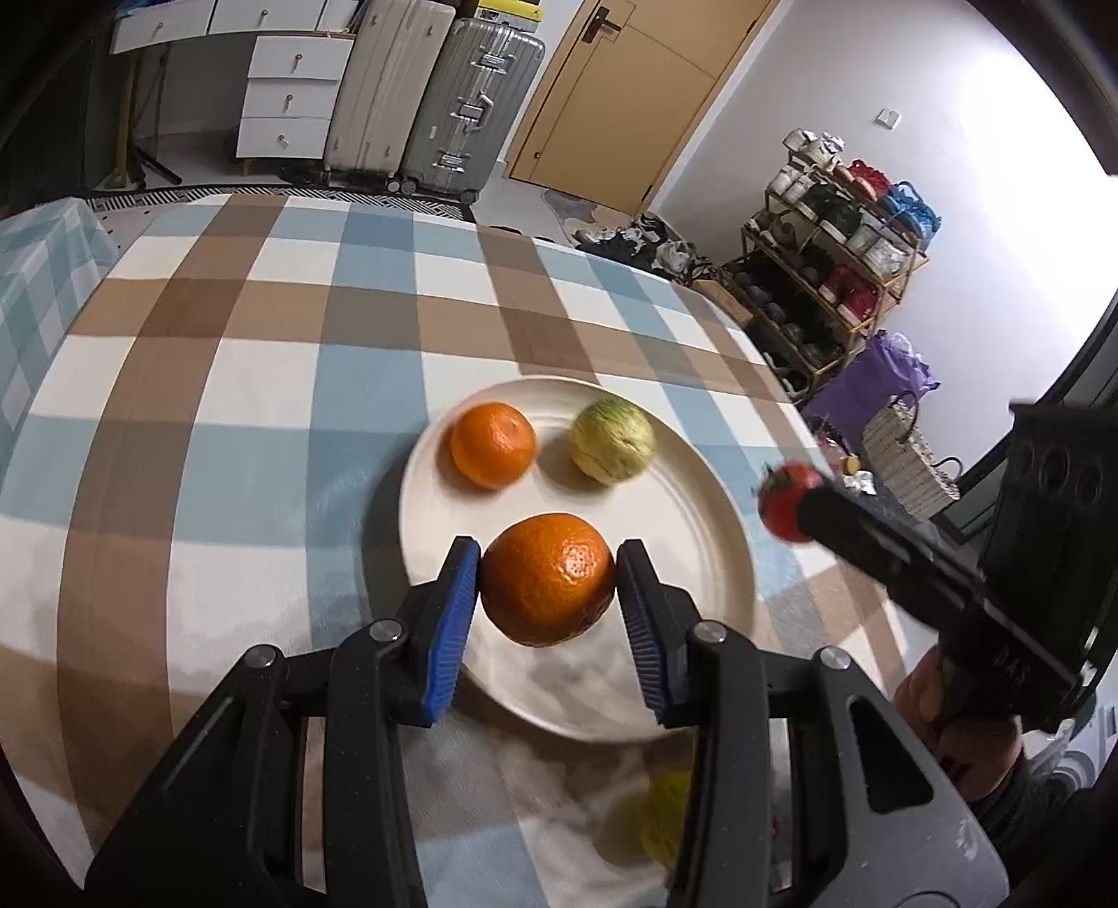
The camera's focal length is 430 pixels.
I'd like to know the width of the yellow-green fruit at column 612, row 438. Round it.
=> 5 centimetres
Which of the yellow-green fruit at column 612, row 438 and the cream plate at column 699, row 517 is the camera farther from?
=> The cream plate
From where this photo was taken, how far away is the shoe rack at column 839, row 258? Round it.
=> 129 centimetres
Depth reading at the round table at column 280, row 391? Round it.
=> 20 centimetres
